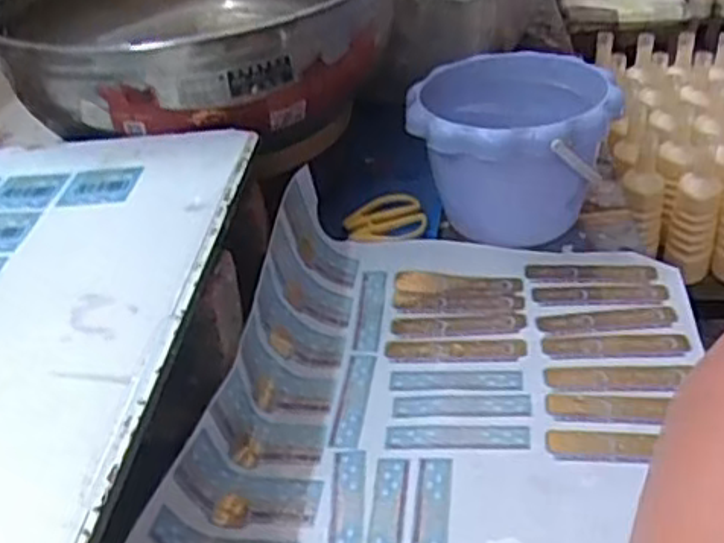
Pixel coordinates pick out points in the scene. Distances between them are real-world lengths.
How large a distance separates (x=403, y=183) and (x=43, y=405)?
1.523ft

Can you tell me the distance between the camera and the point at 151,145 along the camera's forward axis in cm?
55.9

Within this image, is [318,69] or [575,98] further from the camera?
[575,98]

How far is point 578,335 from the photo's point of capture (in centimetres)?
56.6

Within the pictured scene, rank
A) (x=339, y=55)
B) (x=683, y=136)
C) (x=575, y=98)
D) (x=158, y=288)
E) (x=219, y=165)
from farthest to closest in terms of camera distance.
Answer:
(x=683, y=136)
(x=575, y=98)
(x=339, y=55)
(x=219, y=165)
(x=158, y=288)

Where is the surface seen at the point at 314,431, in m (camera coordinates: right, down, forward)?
(-0.029, 0.097, 0.519)

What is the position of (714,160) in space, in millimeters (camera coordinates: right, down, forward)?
(645, -203, 1546)

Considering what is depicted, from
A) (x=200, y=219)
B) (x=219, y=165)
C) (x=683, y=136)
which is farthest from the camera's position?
(x=683, y=136)

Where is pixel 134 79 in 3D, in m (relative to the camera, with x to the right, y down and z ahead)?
(-0.147, -0.124, 0.542)

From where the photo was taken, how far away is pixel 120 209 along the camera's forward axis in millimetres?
498

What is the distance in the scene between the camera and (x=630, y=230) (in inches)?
26.22

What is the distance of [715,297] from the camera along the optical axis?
4.865 feet

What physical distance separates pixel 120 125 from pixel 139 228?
0.418 ft

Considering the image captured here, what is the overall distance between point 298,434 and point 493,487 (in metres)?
0.12

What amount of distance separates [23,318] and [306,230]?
0.24m

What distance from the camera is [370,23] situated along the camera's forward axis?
23.91 inches

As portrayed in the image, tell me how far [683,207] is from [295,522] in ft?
4.03

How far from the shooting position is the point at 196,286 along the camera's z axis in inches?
17.15

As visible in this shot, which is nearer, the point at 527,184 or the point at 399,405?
the point at 399,405

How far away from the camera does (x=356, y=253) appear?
0.65 meters

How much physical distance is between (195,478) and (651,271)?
0.35 m

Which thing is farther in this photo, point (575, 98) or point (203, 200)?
point (575, 98)

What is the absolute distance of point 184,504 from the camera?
456 millimetres
